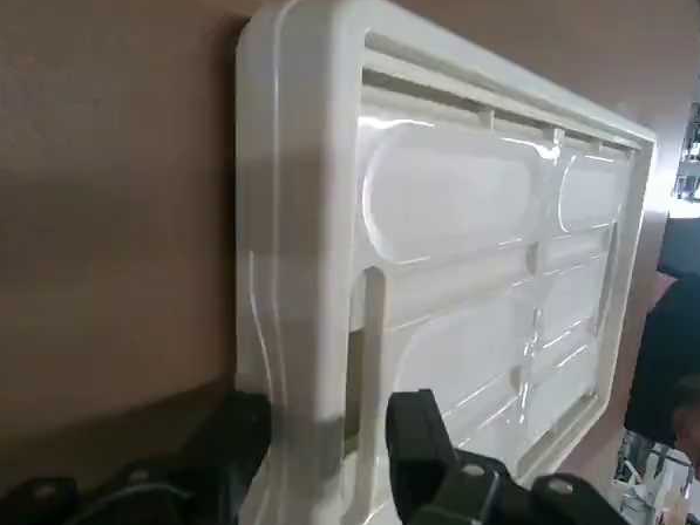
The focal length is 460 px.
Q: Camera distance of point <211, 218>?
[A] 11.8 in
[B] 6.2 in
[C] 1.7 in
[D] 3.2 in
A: [B]
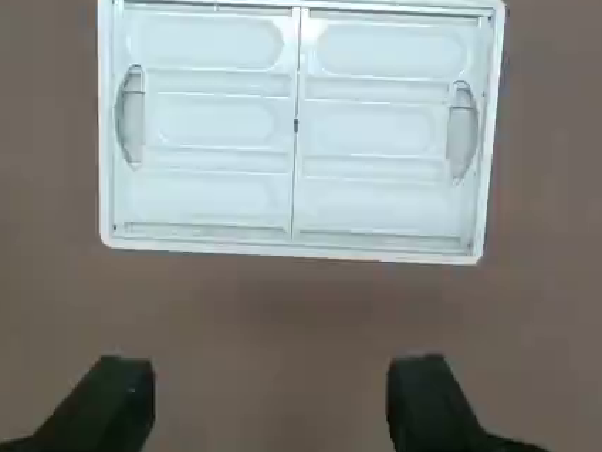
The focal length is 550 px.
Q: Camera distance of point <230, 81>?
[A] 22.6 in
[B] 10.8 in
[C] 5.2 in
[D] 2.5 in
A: [A]
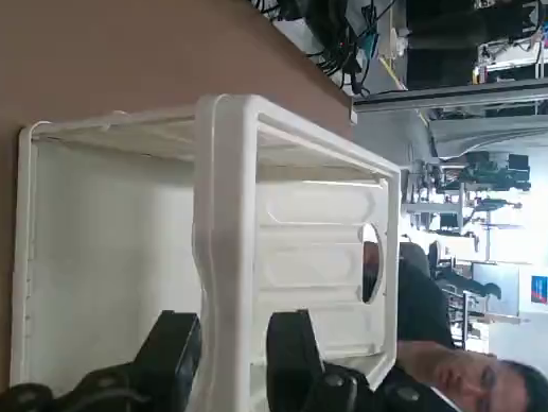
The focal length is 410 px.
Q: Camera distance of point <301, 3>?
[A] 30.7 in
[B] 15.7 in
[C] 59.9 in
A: [A]
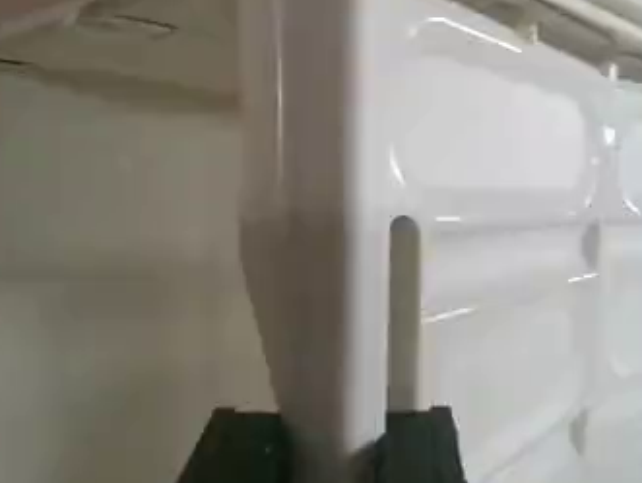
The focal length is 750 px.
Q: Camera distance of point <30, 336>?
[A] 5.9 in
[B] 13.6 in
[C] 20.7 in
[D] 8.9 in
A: [B]
